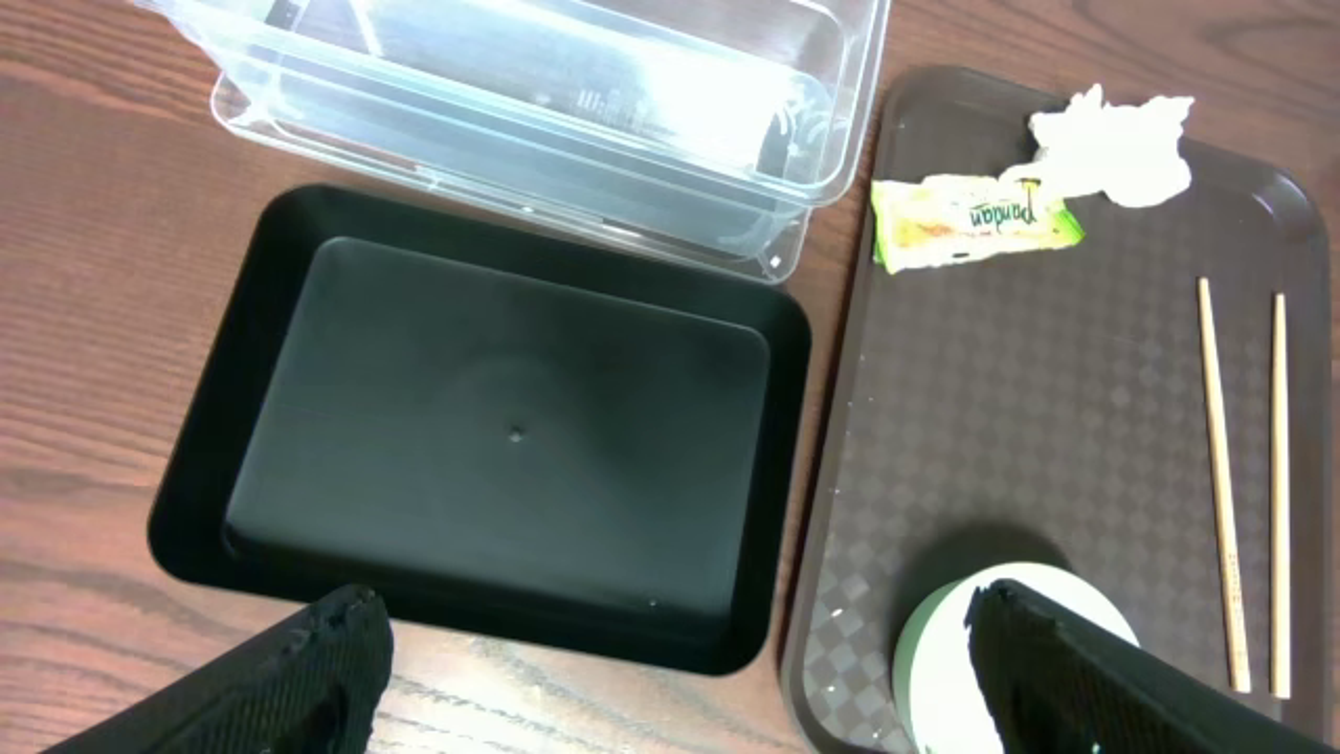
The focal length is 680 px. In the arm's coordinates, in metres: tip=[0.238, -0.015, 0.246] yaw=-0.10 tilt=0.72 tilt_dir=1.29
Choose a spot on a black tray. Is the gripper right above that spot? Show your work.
Black tray: pixel (486, 440)
Where the gripper would land: (593, 568)
Gap right in the image ≈ -0.055 m
Gap up in the image ≈ 0.061 m
Image right, in the arm's axes = (cos(yaw), sin(yaw)) = (cos(-0.10), sin(-0.10)) = (0.995, -0.100)
Image up, in the arm's axes = (-sin(yaw), cos(yaw)) = (0.100, 0.995)
Move = gap right × image right + gap up × image up = -0.055 × (0.995, -0.100) + 0.061 × (0.100, 0.995) = (-0.049, 0.066) m
Target = tip + move = (0.238, -0.015) + (-0.049, 0.066) = (0.189, 0.051) m
Length of the move = √((-0.049)² + 0.066²) = 0.082 m
Lined up (within 0.02 m)? 0.082 ≥ 0.02, so no
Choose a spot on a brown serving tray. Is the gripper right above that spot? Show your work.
Brown serving tray: pixel (1016, 447)
Where the gripper would land: (593, 568)
Gap right in the image ≈ 0.234 m
Gap up in the image ≈ 0.067 m
Image right, in the arm's axes = (cos(yaw), sin(yaw)) = (cos(-0.10), sin(-0.10)) = (0.995, -0.100)
Image up, in the arm's axes = (-sin(yaw), cos(yaw)) = (0.100, 0.995)
Move = gap right × image right + gap up × image up = 0.234 × (0.995, -0.100) + 0.067 × (0.100, 0.995) = (0.240, 0.043) m
Target = tip + move = (0.238, -0.015) + (0.240, 0.043) = (0.478, 0.028) m
Length of the move = √(0.240² + 0.043²) = 0.244 m
Lined up (within 0.02 m)? 0.244 ≥ 0.02, so no
